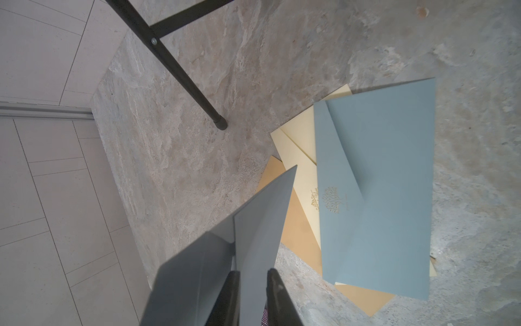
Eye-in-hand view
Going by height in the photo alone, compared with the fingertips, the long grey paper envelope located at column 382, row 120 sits higher.
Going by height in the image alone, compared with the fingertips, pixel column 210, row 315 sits lower.
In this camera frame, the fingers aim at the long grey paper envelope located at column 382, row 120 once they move up.
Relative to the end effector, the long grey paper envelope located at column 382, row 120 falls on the right.
